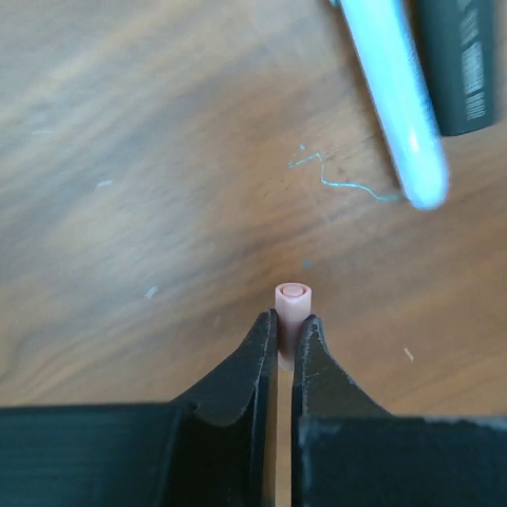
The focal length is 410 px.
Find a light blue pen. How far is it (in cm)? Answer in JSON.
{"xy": [377, 23], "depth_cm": 12.2}
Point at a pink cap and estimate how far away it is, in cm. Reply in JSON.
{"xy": [293, 296], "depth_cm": 13.4}
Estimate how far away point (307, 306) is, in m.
0.14
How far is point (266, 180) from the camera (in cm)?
15.6
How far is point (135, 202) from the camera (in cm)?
15.4
